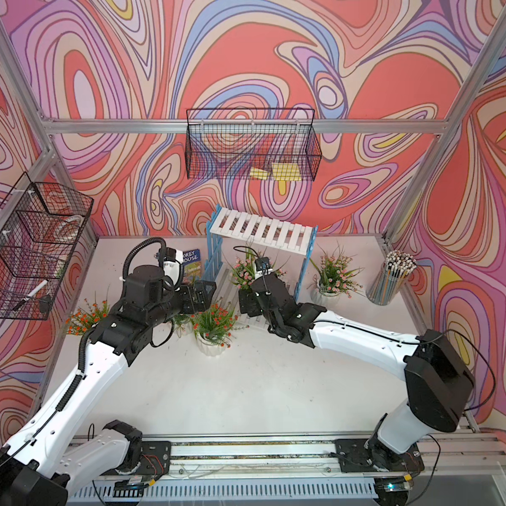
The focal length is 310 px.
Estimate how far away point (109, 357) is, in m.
0.487
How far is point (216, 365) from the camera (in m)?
0.911
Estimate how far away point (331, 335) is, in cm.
56.3
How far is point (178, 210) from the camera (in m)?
1.175
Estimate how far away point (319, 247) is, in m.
1.020
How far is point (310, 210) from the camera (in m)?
1.188
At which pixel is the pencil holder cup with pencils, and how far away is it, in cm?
(395, 267), 90.3 cm
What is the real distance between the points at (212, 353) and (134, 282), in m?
0.442
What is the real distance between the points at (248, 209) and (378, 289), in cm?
53.3
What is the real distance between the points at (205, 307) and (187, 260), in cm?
48.1
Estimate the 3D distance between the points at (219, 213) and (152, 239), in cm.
40.0
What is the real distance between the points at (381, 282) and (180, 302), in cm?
66.6
